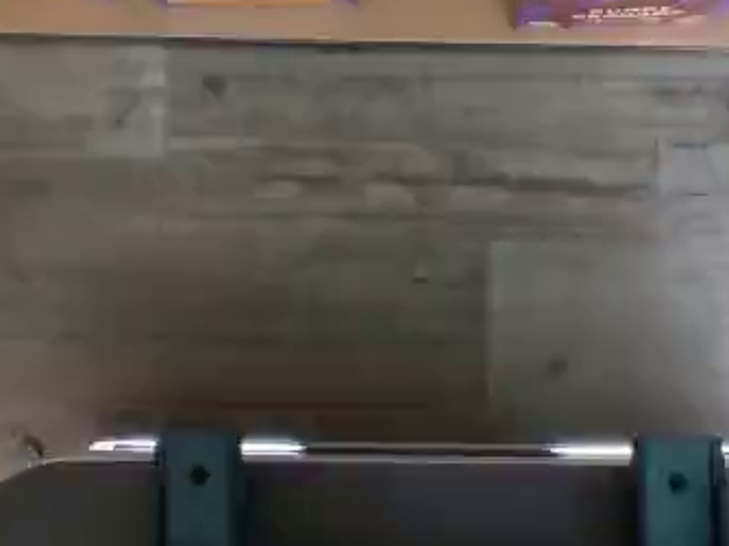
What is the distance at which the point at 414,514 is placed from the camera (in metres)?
0.670

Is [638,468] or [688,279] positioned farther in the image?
[688,279]

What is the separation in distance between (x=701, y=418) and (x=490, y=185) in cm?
23.6

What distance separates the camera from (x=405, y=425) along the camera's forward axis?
3.269 feet

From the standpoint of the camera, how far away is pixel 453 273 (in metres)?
0.995

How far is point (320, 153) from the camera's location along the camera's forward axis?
996 millimetres

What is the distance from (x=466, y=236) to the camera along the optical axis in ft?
3.263

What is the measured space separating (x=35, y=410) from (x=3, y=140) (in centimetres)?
20.8

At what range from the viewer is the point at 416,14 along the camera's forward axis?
3.015ft

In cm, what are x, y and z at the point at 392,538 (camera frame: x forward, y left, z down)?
(67.0, -1.4, 13.5)

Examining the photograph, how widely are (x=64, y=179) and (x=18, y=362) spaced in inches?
5.68

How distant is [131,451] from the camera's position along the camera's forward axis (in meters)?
0.682

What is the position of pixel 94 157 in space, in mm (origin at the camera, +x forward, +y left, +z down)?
(1000, 207, -88)

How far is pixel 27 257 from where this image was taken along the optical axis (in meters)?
1.002

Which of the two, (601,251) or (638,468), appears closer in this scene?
(638,468)

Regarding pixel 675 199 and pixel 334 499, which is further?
pixel 675 199

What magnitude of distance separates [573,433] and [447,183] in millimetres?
212

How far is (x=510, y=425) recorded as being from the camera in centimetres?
99.5

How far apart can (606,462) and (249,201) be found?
0.416 meters

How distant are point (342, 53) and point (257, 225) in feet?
0.478

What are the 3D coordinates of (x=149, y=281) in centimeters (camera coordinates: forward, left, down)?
(100.0, 16.5, 0.7)
